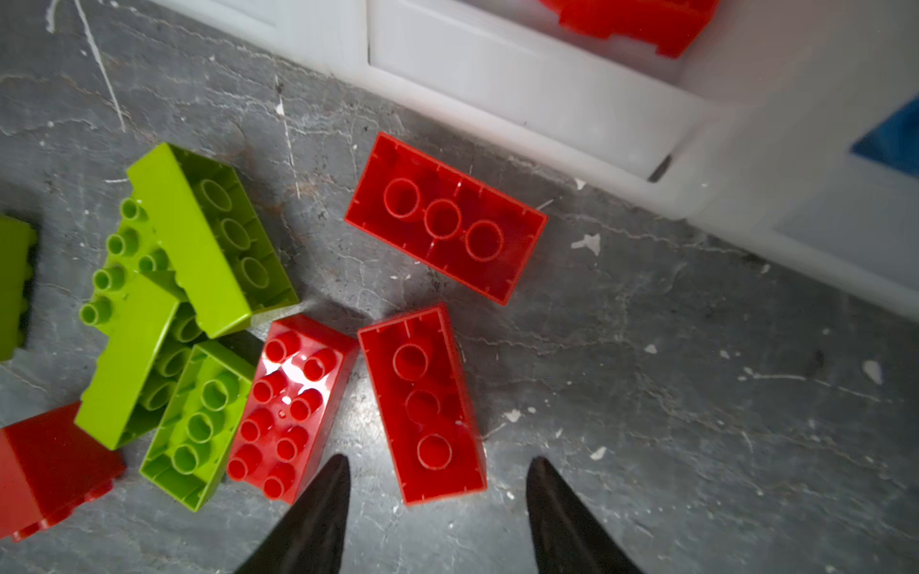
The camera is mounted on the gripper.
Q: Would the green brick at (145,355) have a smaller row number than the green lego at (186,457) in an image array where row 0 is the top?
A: yes
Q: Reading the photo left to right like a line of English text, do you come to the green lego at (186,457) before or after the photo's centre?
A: before
